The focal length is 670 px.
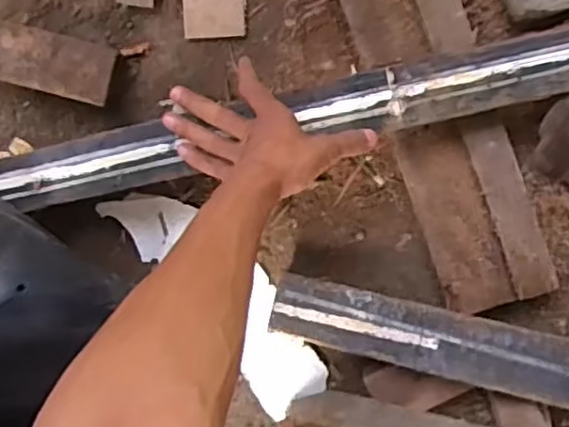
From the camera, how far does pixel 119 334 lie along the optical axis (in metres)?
0.334

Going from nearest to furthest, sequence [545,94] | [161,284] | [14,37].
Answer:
[161,284] < [545,94] < [14,37]

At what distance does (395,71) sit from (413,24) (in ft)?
0.207

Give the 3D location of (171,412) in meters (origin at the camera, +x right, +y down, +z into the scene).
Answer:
(-0.049, 0.086, 0.304)

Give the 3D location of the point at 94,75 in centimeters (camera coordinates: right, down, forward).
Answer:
(-17.6, -12.9, 61.9)

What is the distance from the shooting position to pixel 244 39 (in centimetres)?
63.2

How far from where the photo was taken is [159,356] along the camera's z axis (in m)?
0.326

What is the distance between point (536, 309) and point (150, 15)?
19.05 inches

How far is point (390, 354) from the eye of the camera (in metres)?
0.630

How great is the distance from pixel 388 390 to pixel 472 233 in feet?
0.572

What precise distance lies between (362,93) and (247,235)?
0.628 ft

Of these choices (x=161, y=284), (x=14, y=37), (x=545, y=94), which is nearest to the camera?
(x=161, y=284)

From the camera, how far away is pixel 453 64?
0.546m

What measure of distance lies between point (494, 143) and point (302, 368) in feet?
1.019

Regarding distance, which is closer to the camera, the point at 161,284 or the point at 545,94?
the point at 161,284

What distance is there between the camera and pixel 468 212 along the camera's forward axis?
0.613m

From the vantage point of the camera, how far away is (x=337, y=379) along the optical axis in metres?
0.708

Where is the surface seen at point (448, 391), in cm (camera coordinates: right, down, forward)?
(16.0, 17.1, 65.7)

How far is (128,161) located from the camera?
60.0 centimetres

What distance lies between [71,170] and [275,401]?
32.0 cm

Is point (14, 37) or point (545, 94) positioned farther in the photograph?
point (14, 37)

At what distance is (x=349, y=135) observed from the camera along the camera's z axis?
536mm
